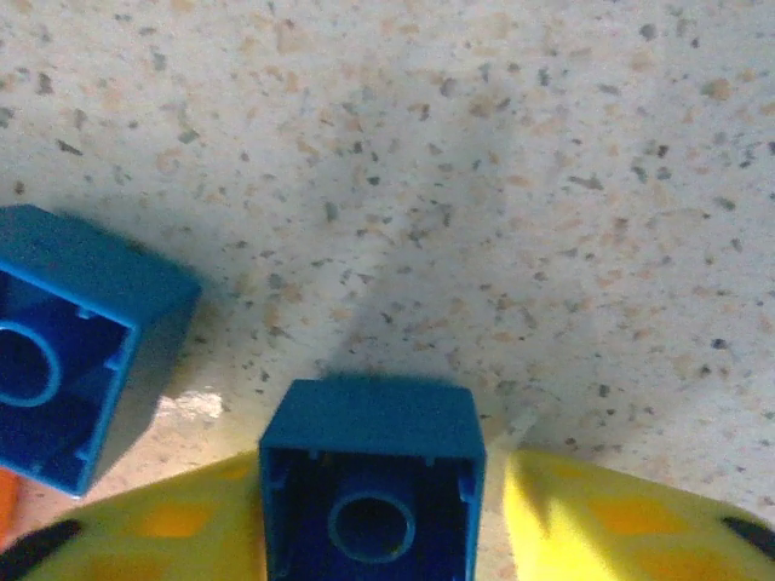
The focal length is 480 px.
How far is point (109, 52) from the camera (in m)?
0.074
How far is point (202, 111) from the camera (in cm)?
7.6
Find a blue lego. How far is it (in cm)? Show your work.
Position in the image: (351, 448)
Endpoints: (260, 478), (483, 478)
Span in the image = 483 − 260 = 223 px
Physical span ≈ 3.2 cm
Depth = focal length × physical span / span in the image = 480 × 3.2 / 223 = 6.9 cm
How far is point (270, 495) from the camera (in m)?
0.071
